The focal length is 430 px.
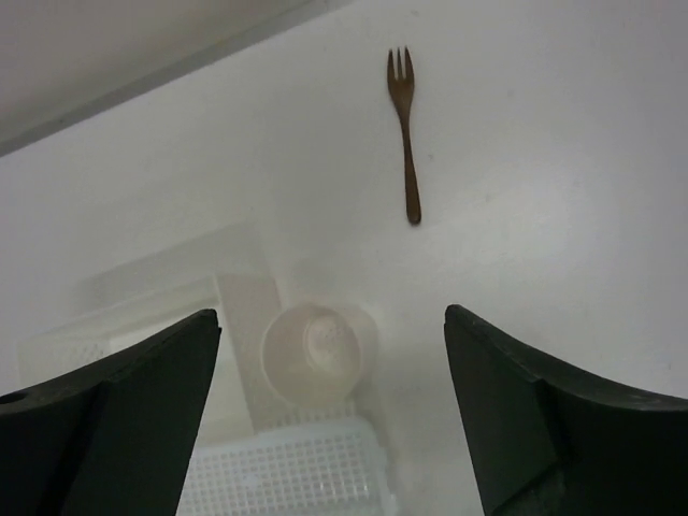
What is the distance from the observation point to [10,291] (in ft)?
1.60

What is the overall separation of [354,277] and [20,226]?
0.41 meters

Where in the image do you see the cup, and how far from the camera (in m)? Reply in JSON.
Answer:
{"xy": [319, 349], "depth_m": 0.381}

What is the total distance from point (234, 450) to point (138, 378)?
342 mm

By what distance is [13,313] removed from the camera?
1.584ft

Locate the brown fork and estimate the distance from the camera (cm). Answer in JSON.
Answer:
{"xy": [405, 134], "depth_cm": 37.5}

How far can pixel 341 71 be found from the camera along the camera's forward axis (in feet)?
1.30

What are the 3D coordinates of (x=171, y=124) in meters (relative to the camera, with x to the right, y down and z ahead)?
(-0.183, -0.144, 0.444)

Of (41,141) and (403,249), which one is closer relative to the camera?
(403,249)

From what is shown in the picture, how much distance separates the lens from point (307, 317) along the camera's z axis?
0.39 metres

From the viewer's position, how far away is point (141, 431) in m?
0.09

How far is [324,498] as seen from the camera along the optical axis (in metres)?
0.37

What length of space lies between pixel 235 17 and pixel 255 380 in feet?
1.18

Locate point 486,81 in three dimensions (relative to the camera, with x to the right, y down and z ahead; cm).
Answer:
(12.0, -15.4, 36.1)

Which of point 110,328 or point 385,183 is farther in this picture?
point 110,328

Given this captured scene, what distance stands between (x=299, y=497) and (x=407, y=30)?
430mm

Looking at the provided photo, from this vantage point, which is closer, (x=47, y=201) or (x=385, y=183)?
(x=385, y=183)

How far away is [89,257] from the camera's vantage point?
0.46 meters

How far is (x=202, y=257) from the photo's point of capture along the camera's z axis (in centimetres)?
42.2
